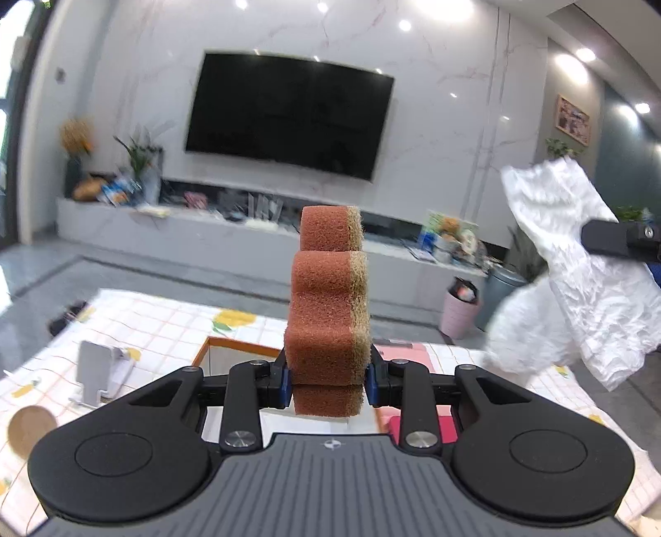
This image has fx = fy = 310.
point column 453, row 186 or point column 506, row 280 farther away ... point column 453, row 186
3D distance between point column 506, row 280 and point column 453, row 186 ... 0.73 m
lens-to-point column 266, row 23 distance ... 1.51 m
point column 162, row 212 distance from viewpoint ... 1.72 m
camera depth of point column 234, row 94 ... 1.60 m
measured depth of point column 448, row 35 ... 1.54 m
